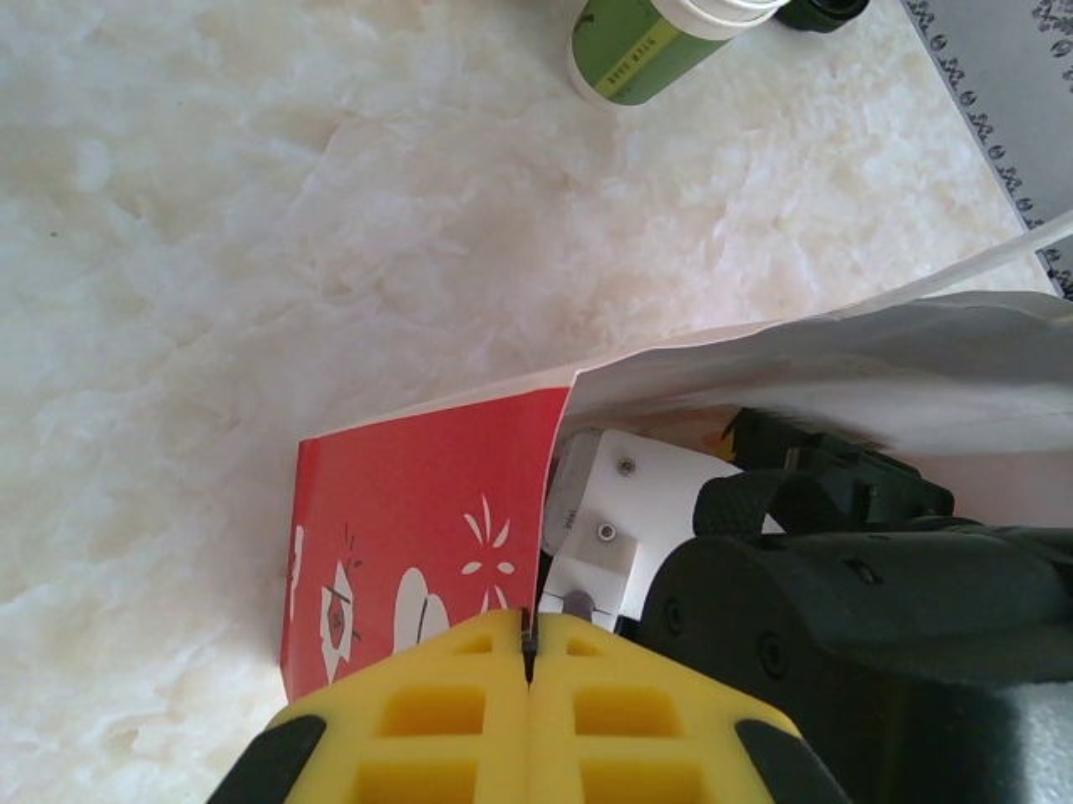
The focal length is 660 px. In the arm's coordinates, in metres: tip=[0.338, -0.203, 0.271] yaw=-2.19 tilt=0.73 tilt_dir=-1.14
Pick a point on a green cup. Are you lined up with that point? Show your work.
Green cup: at (631, 46)
Going straight down, the gripper lands at: (477, 623)
Error right in the picture ~ 0.139 m
Error up in the picture ~ 0.270 m
Picture right, in the arm's axes = (cos(yaw), sin(yaw)) = (cos(-2.19), sin(-2.19)) = (-0.580, -0.814)
Picture up, in the arm's axes = (-sin(yaw), cos(yaw)) = (0.814, -0.580)
Move = error right * picture right + error up * picture up = 0.139 * (-0.580, -0.814) + 0.270 * (0.814, -0.580) = (0.139, -0.270) m
New position = tip + move = (0.338, -0.203) + (0.139, -0.270) = (0.477, -0.473) m
Length of the move = sqrt(0.139**2 + (-0.270)**2) = 0.304 m
Lined up (within 0.02 m)? 0.304 >= 0.02, so no
